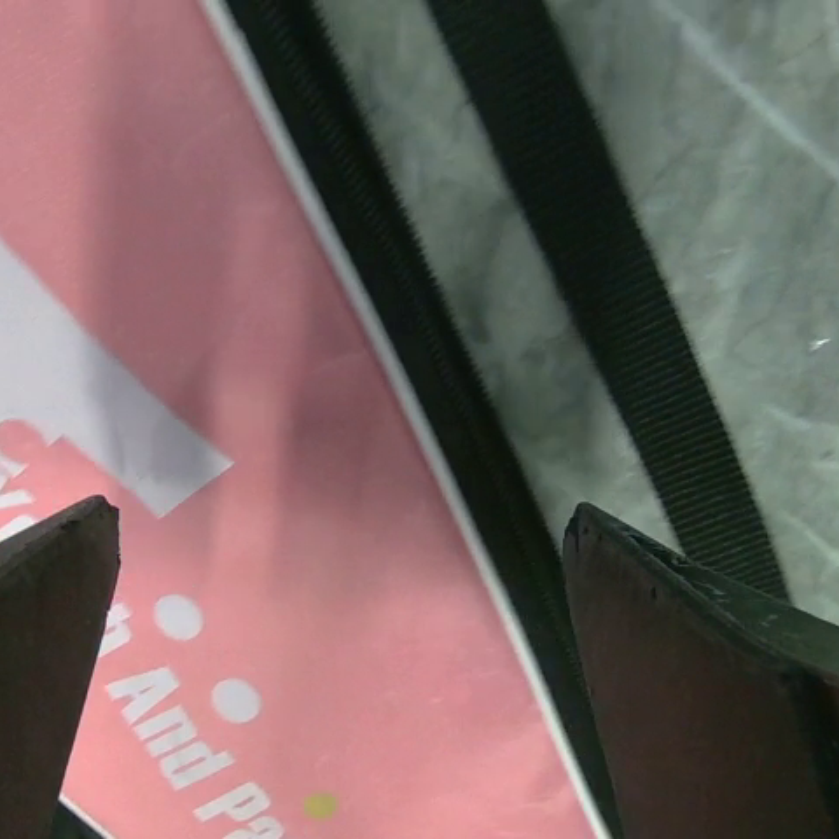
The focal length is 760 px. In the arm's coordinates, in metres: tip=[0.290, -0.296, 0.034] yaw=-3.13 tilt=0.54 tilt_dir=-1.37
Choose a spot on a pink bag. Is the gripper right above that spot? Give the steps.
Pink bag: pixel (0, 305)
Going straight down, the gripper lands at: (347, 495)
Offset right in the image ≈ -0.067 m
Offset up in the image ≈ 0.039 m
Image right, in the arm's axes = (cos(yaw), sin(yaw)) = (cos(-3.13), sin(-3.13)) = (-1.000, -0.012)
Image up, in the arm's axes = (-sin(yaw), cos(yaw)) = (0.012, -1.000)
Move = offset right × image right + offset up × image up = -0.067 × (-1.000, -0.012) + 0.039 × (0.012, -1.000) = (0.067, -0.038) m
Goal = tip + move = (0.290, -0.296) + (0.067, -0.038) = (0.357, -0.334) m
Distance to move = √(0.067² + (-0.038)²) = 0.077 m
Lined up (within 0.02 m)? 0.077 ≥ 0.02, so no
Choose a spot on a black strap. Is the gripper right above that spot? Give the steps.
Black strap: pixel (500, 34)
Going straight down, the gripper lands at: (347, 495)
Offset right in the image ≈ 0.027 m
Offset up in the image ≈ 0.087 m
Image right, in the arm's axes = (cos(yaw), sin(yaw)) = (cos(-3.13), sin(-3.13)) = (-1.000, -0.012)
Image up, in the arm's axes = (-sin(yaw), cos(yaw)) = (0.012, -1.000)
Move = offset right × image right + offset up × image up = 0.027 × (-1.000, -0.012) + 0.087 × (0.012, -1.000) = (-0.026, -0.087) m
Goal = tip + move = (0.290, -0.296) + (-0.026, -0.087) = (0.264, -0.383) m
Distance to move = √((-0.026)² + (-0.087)²) = 0.091 m
Lined up (within 0.02 m)? 0.091 ≥ 0.02, so no
